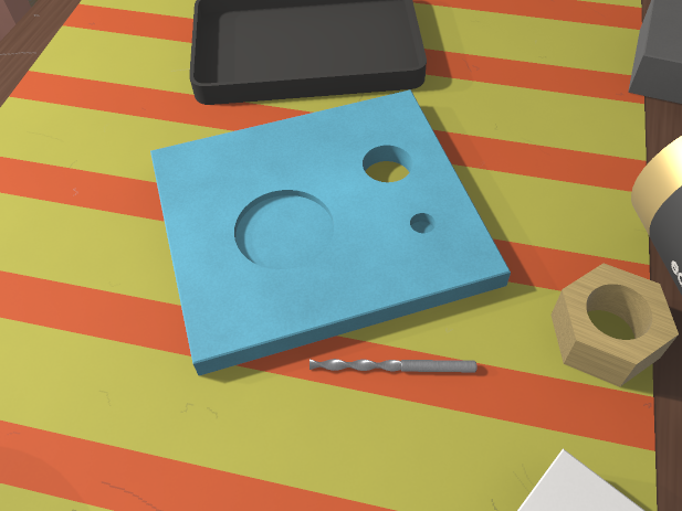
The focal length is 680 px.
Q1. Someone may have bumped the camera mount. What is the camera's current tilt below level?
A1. 55°.

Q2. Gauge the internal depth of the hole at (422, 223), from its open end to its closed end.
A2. 0.5 cm.

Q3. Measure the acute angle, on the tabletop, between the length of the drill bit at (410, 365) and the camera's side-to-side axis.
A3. 2°.

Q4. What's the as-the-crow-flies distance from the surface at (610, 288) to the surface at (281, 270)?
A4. 11.1 cm.

